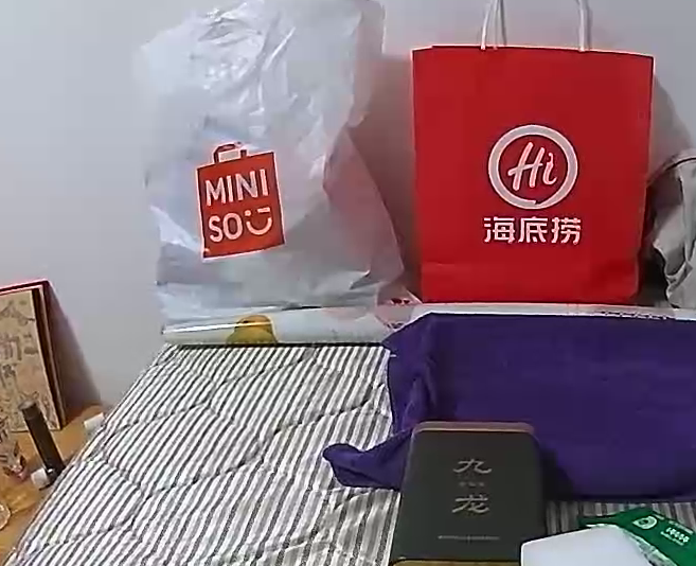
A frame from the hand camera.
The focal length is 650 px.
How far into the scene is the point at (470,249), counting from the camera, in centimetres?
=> 65.5 cm
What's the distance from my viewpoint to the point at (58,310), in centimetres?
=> 91.0 cm
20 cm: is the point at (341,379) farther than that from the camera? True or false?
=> true
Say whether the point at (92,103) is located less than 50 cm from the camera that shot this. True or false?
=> false
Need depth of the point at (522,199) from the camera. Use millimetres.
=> 623 mm
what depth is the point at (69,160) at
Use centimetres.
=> 82.0 cm
